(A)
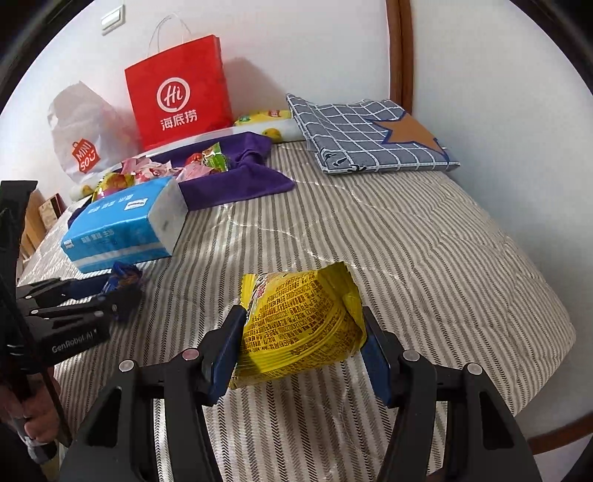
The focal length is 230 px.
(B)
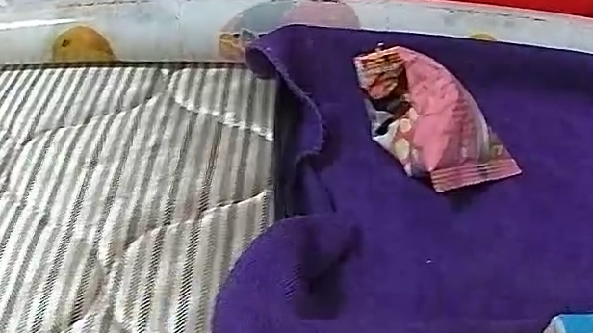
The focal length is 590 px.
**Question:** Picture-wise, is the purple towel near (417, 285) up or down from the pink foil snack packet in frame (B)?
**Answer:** down

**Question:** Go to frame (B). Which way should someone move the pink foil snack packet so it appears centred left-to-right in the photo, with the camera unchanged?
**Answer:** left

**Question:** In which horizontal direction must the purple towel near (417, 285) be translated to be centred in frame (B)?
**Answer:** left

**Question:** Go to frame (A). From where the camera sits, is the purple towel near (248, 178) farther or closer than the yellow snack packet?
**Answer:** farther

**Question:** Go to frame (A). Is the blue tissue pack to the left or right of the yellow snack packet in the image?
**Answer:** left

